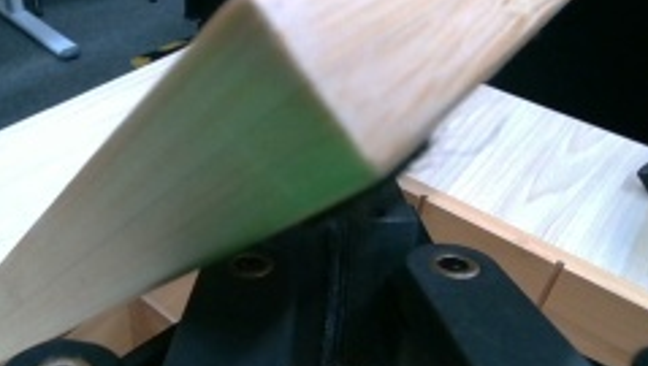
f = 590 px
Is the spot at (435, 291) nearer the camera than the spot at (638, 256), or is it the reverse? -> Going with the spot at (435, 291).
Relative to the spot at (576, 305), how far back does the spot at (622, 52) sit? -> The gap is 685 mm.
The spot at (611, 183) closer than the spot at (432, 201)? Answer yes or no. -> No
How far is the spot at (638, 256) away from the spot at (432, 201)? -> That's roughly 192 mm.
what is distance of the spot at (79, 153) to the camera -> Roughly 420 mm from the viewpoint.
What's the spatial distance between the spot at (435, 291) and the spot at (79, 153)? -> Estimated: 401 mm.
